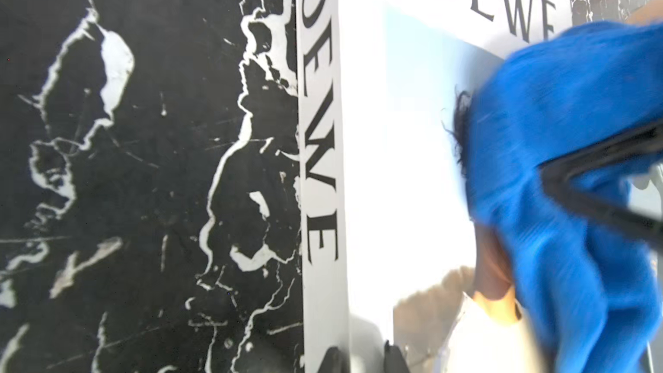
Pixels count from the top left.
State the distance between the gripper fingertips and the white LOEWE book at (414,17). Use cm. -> 14.0
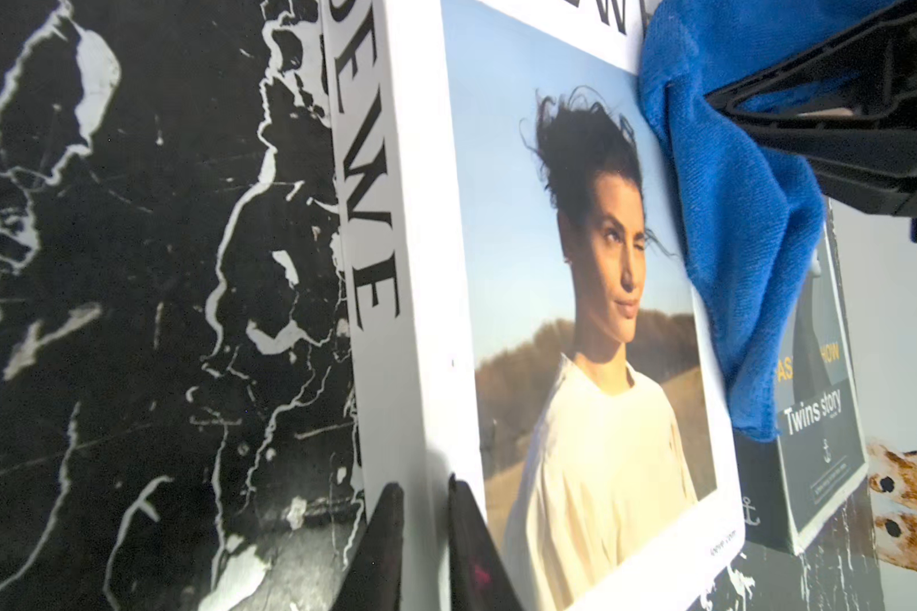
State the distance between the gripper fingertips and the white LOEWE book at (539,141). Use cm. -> 11.5
